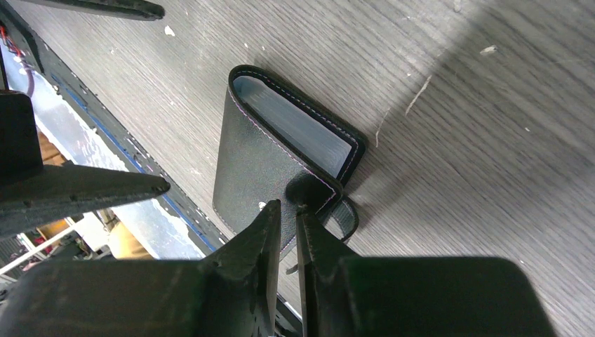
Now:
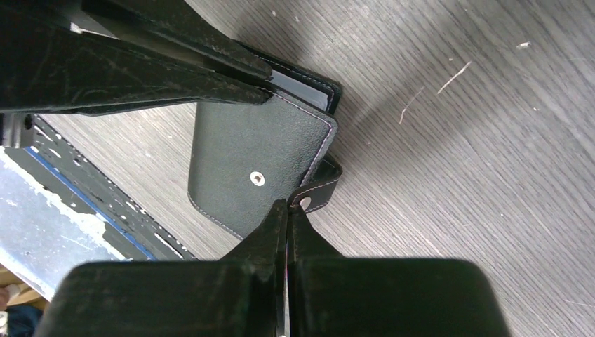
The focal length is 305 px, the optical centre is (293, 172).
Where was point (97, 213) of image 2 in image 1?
[181, 217]
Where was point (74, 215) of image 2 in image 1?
[169, 217]
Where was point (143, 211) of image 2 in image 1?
[207, 218]
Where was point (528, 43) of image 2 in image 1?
[494, 47]
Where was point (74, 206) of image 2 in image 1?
[167, 209]
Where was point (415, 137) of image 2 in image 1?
[397, 163]
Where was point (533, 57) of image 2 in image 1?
[506, 64]
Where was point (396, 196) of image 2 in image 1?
[394, 226]
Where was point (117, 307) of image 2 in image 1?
on the gripper
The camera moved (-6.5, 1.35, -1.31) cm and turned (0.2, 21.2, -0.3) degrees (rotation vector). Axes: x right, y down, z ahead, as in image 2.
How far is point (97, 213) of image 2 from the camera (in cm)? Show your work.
Same point in image 1: (181, 217)
Lens distortion: small
With the camera's turn undone = (181, 217) rotated by (-0.2, -21.2, 0.3) degrees = (24, 228)
Disparity in x = 24 - 97 = -73 px
Pixels from centre = 24 - 293 = -269 px
Depth = (focal length * move right - pixels from centre * move ahead) / disparity = (305 * (-6.5) - (-269) * (-1.31)) / (-73) = (-1982.5 - 352.39) / (-73) = -2334.89 / (-73) = 32.0 cm
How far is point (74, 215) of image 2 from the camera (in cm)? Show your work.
Same point in image 1: (169, 217)
Lens distortion: small
With the camera's turn undone = (169, 217) rotated by (-0.2, -21.2, 0.3) degrees = (5, 229)
Disparity in x = 5 - 74 = -69 px
Pixels from centre = 5 - 293 = -288 px
Depth = (focal length * move right - pixels from centre * move ahead) / disparity = (305 * (-6.5) - (-288) * (-1.31)) / (-69) = (-1982.5 - 377.28) / (-69) = -2359.78 / (-69) = 34.2 cm
